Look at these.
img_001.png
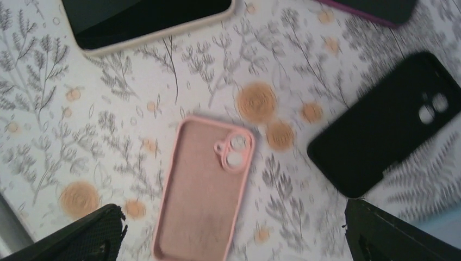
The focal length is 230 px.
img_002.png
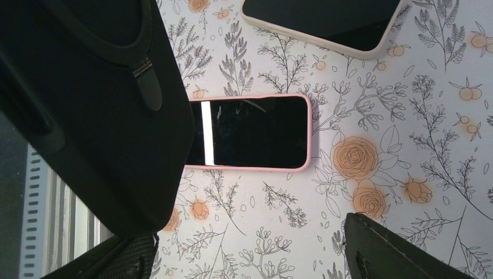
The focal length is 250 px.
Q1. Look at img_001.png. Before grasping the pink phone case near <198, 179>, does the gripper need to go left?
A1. Yes

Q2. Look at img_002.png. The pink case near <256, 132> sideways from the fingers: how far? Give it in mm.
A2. 2 mm to the right

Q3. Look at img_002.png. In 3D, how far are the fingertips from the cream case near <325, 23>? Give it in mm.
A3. Roughly 222 mm

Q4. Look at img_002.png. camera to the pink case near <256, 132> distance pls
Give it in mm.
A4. Roughly 246 mm

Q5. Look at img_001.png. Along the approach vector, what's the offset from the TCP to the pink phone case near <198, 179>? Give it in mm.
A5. Roughly 119 mm

